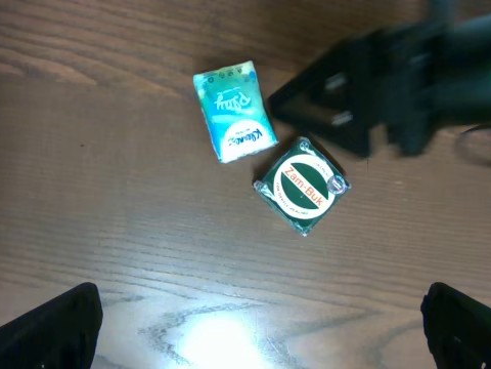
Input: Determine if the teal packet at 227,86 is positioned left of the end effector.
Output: Yes
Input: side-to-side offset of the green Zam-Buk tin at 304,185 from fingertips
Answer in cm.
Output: Right by 3.8 centimetres
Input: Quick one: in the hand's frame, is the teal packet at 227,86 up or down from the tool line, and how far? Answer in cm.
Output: Up by 2.5 centimetres
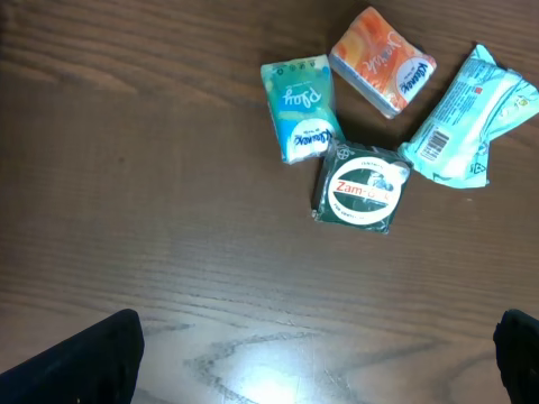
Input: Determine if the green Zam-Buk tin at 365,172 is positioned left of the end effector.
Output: No
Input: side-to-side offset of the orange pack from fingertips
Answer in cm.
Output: Right by 4.5 centimetres
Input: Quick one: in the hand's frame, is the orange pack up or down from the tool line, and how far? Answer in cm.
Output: Up by 4.7 centimetres
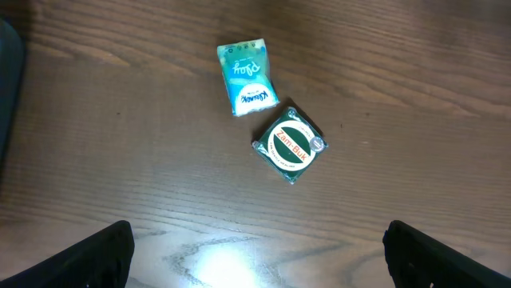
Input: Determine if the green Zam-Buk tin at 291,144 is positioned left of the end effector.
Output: No
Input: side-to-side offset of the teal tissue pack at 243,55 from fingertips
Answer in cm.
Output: Left by 1.5 centimetres
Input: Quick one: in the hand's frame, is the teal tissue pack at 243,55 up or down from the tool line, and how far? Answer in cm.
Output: Up by 3.6 centimetres
